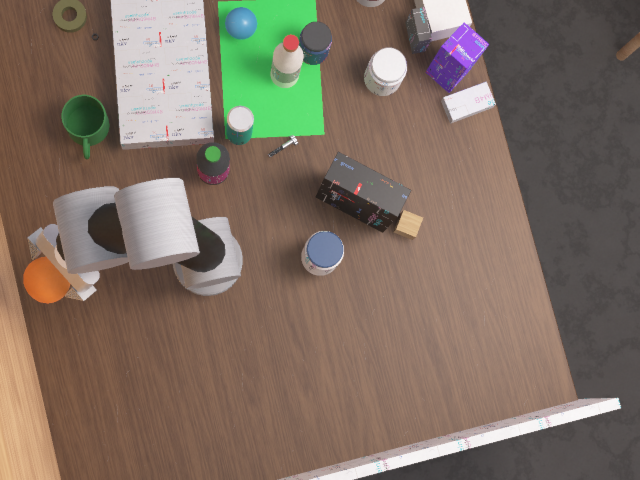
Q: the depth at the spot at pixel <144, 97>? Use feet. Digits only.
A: 8.3
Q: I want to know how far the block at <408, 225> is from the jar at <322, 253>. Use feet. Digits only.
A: 0.7
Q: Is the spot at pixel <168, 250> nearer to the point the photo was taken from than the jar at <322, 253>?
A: Yes.
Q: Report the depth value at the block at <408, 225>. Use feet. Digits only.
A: 8.4
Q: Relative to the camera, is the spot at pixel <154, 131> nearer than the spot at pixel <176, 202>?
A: No.
